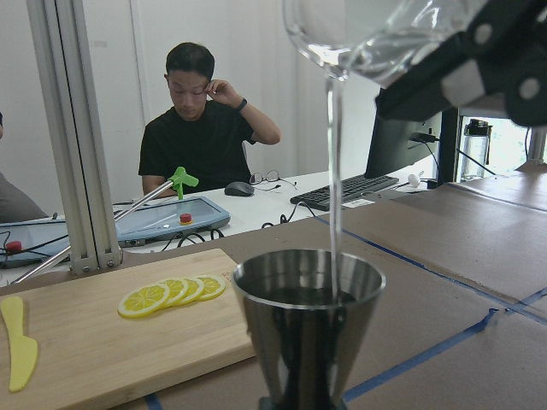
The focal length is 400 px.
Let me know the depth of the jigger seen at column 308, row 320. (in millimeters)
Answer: Close to 106 mm.
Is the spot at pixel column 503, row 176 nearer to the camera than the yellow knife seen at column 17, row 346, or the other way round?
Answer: The yellow knife seen at column 17, row 346 is closer.
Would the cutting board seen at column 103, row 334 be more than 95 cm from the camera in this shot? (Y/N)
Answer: N
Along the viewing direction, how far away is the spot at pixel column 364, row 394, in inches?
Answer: That's 13.4 in.
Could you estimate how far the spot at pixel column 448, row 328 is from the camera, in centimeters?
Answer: About 43.0 cm from the camera.
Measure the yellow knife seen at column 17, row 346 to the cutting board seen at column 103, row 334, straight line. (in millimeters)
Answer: The distance is about 78 mm.
